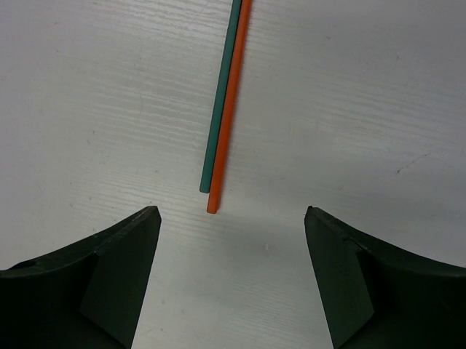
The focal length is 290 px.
Prompt: The direction from the teal stick seen at 207,169 to the orange stick seen at 240,43 in the image: down or up?
[A] up
[B] down
Response: [A]

Prompt: On which side of the gripper does the teal stick seen at 207,169 appear in the picture, right or left?
[A] right
[B] left
Response: [B]

